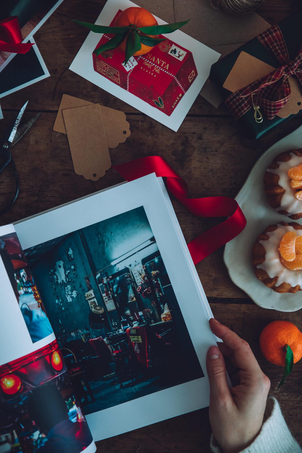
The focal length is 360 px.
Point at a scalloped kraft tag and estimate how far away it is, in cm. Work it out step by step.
Position in the image: (108, 120)
Endpoints: (59, 107), (130, 132)
Size in the image = sqrt((130 - 59)^2 + (132 - 107)^2) = 75 px
Physical size ≈ 10.4 cm
Depth = focal length * physical size / size in the image = 360 * 10.4 / 75 = 49.9 cm
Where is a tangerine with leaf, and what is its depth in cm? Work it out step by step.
Position in the image: (132, 32)
Endpoints: (73, 21), (188, 22)
Size in the image = sqrt((188 - 73)^2 + (22 - 21)^2) = 115 px
Physical size ≈ 14.5 cm
Depth = focal length * physical size / size in the image = 360 * 14.5 / 115 = 45.4 cm
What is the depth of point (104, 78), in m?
0.492
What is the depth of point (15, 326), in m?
0.418
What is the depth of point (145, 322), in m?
0.476
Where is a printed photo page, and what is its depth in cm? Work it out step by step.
Position in the image: (123, 304)
Endpoints: (93, 195), (156, 421)
Size in the image = sqrt((156 - 93)^2 + (421 - 195)^2) = 235 px
Physical size ≈ 31.4 cm
Depth = focal length * physical size / size in the image = 360 * 31.4 / 235 = 48.1 cm
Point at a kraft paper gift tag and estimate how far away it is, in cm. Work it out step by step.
Position in the image: (88, 141)
Endpoints: (80, 107), (95, 180)
Size in the image = sqrt((95 - 80)^2 + (180 - 107)^2) = 75 px
Physical size ≈ 10.2 cm
Depth = focal length * physical size / size in the image = 360 * 10.2 / 75 = 49.0 cm
